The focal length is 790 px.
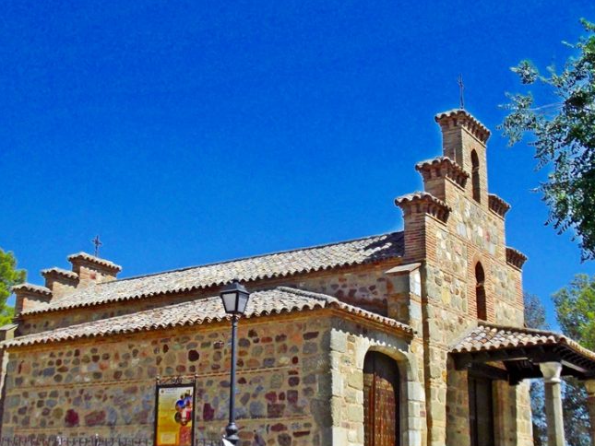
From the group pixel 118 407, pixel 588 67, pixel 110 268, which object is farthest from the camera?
pixel 110 268

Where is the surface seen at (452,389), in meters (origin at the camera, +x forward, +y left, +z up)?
(17.81, -3.52, -3.78)

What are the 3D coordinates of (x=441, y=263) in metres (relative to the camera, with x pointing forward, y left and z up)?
(18.25, -3.34, -0.93)

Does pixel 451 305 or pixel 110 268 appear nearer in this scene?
pixel 451 305

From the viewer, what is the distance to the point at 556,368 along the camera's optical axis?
16.5 meters

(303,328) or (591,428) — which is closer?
(303,328)

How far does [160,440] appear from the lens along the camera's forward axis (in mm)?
12049

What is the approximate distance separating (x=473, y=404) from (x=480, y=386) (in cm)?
65

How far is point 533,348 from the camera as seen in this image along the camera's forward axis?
16.7 meters

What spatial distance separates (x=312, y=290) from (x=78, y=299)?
8167 millimetres

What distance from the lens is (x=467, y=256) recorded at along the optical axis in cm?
1963

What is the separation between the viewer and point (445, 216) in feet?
60.8

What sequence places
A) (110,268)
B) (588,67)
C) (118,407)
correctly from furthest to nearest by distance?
1. (110,268)
2. (118,407)
3. (588,67)

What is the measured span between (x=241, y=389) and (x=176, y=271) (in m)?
8.77

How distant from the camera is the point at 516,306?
72.5 ft

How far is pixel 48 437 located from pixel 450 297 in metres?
9.64

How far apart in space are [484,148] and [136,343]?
36.0 ft

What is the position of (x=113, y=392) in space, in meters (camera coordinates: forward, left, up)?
(16.98, 3.97, -3.66)

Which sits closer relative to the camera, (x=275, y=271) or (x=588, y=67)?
(x=588, y=67)

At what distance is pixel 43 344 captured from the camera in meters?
18.2

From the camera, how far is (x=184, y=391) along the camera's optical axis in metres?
12.0

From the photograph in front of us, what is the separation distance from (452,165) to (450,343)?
14.3 ft

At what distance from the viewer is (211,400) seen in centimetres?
1567
